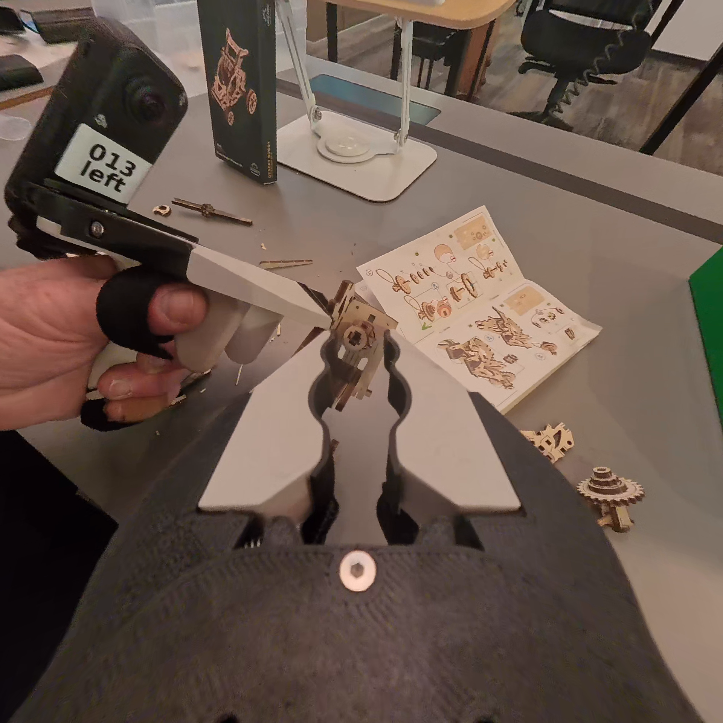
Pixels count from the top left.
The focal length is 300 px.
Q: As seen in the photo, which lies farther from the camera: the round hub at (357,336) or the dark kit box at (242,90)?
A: The dark kit box is the farther one.
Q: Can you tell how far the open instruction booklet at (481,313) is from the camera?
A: Depth: 11.3 inches.
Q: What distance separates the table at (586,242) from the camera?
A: 14.1 inches.
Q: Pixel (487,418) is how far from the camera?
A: Pixel (487,418) sits about 3.3 inches away.
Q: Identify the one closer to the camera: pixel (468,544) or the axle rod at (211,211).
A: Looks like pixel (468,544).
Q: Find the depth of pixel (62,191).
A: 5.5 inches from the camera.
